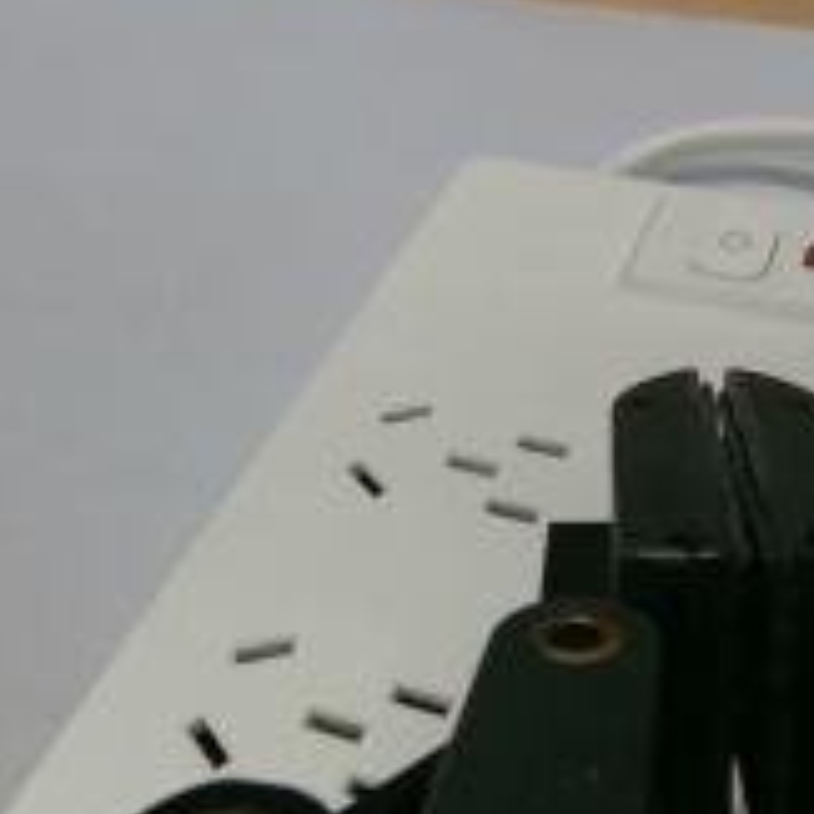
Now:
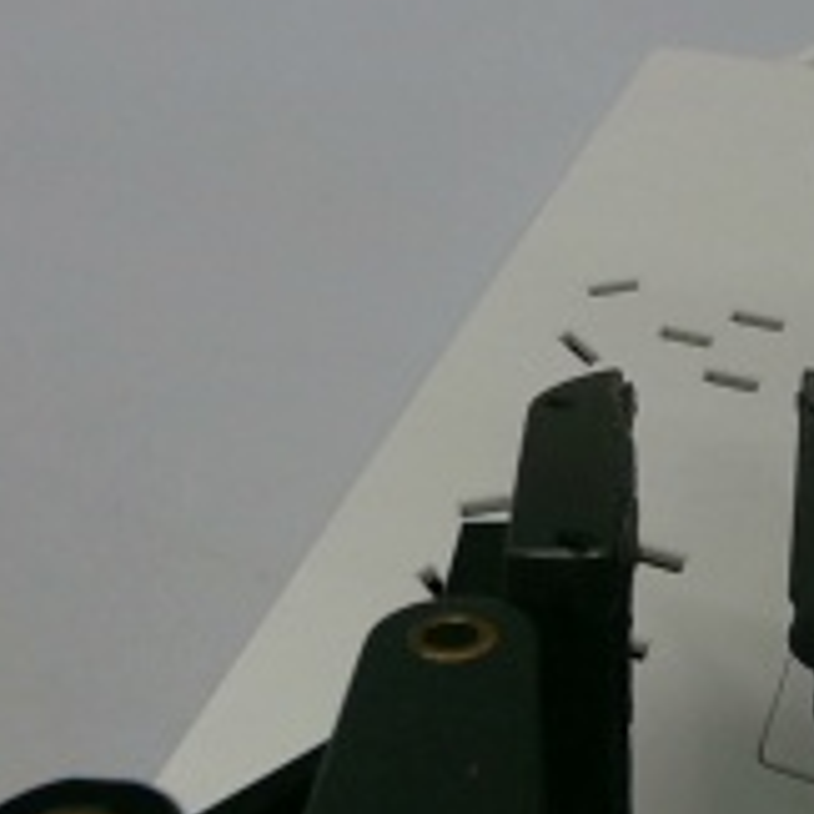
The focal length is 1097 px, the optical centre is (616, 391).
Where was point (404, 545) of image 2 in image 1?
[178, 693]
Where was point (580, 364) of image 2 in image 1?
[366, 495]
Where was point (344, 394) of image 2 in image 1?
[152, 516]
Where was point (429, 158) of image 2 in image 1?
[256, 262]
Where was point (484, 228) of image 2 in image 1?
[306, 336]
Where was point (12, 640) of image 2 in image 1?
out of view
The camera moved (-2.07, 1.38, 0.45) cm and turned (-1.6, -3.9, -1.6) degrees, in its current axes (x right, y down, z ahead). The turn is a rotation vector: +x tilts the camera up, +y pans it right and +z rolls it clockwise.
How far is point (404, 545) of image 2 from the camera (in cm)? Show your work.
Match in image 1: (178, 693)
Lens distortion: small
With the camera's turn undone = (178, 693) rotated by (1.6, 3.9, 1.6) degrees = (258, 642)
Shift in x = 258 - 404 = -146 px
Pixels from centre = 258 - 616 = -358 px
Depth = (focal length * move right - pixels from centre * move ahead) / shift = (1097 * (-2.07) - (-358) * 0.45) / (-146) = (-2270.79 - (-161.1)) / (-146) = -2109.69 / (-146) = 14.4 cm
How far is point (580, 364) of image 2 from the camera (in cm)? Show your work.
Match in image 1: (366, 495)
Lens distortion: small
With the camera's turn undone = (366, 495) rotated by (1.6, 3.9, 1.6) degrees = (442, 457)
Shift in x = 442 - 580 = -138 px
Pixels from centre = 442 - 616 = -174 px
Depth = (focal length * move right - pixels from centre * move ahead) / shift = (1097 * (-2.07) - (-174) * 0.45) / (-138) = (-2270.79 - (-78.3)) / (-138) = -2192.49 / (-138) = 15.9 cm
